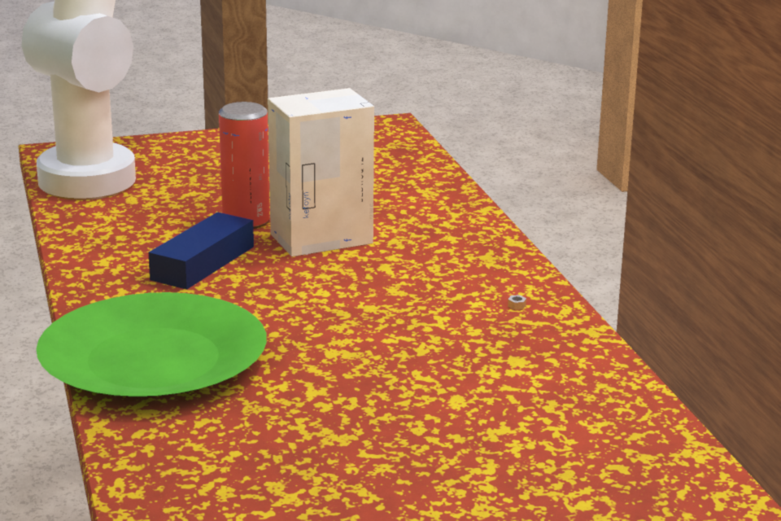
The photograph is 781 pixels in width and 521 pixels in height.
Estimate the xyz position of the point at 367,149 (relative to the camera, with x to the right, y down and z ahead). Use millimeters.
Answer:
(-25, -118, 1637)

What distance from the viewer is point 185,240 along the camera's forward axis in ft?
5.273

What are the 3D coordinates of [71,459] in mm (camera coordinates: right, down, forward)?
(-518, 323, 2502)

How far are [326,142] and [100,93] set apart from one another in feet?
1.046

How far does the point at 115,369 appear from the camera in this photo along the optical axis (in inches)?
55.26

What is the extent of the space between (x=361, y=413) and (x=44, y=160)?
2.137 feet

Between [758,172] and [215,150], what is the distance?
2.214 ft

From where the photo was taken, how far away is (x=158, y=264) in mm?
1578

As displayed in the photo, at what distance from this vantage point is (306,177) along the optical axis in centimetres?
162.1

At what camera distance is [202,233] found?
1626 mm

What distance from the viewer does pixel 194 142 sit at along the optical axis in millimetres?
1977

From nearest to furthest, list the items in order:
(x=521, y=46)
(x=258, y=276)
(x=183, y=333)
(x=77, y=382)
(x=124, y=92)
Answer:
(x=77, y=382), (x=183, y=333), (x=258, y=276), (x=124, y=92), (x=521, y=46)

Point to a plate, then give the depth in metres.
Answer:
(151, 343), 1.452 metres

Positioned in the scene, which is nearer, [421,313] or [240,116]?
[421,313]

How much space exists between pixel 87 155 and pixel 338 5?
3.270 meters

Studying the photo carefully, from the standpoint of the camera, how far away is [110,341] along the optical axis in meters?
1.455

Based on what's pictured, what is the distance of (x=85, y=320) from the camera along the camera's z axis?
57.88 inches

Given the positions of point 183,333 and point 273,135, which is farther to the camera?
point 273,135

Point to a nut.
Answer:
[517, 302]
